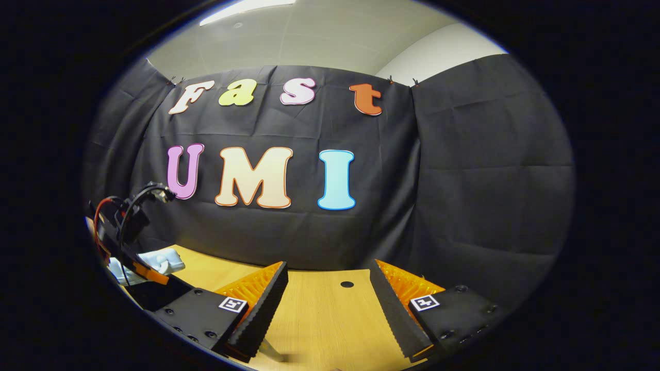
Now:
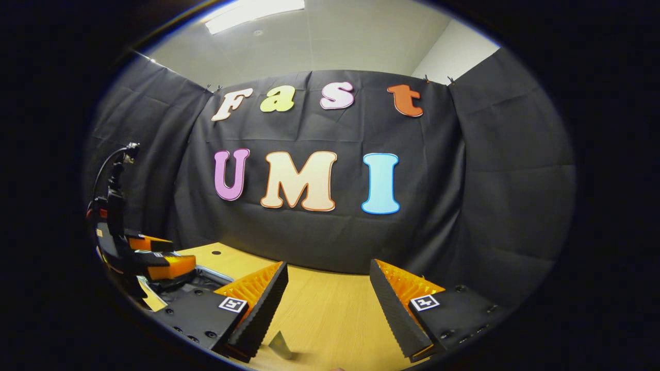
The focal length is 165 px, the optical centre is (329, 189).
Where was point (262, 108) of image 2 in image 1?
[220, 101]
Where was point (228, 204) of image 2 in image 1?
[182, 203]
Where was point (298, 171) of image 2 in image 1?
[253, 167]
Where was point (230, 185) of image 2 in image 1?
[183, 183]
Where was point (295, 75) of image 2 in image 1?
[259, 69]
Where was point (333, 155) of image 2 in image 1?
[289, 151]
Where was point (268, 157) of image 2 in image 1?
[222, 153]
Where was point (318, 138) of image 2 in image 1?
[274, 134]
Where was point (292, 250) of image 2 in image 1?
[248, 249]
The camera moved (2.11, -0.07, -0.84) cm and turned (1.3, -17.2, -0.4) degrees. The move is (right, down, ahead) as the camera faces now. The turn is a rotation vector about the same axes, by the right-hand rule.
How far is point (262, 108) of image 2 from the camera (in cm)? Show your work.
In image 1: (220, 101)
Lens distortion: too large to triangulate
Depth by eye ≈ 87.0 cm
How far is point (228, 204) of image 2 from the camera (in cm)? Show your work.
In image 1: (182, 203)
Lens distortion: too large to triangulate
Depth by eye ≈ 78.9 cm
